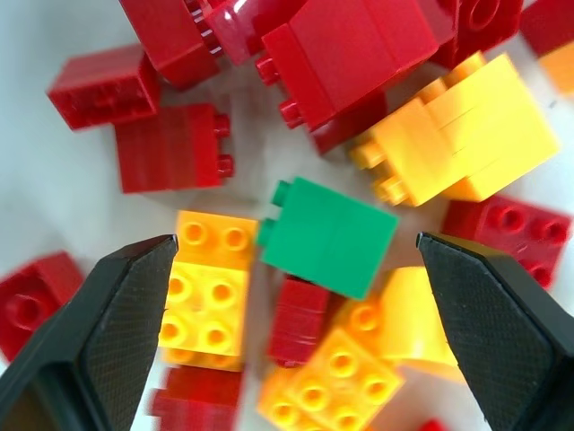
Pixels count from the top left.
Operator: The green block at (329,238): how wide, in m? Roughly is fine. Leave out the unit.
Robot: 0.04
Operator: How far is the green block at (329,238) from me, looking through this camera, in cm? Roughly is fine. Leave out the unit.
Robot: 12
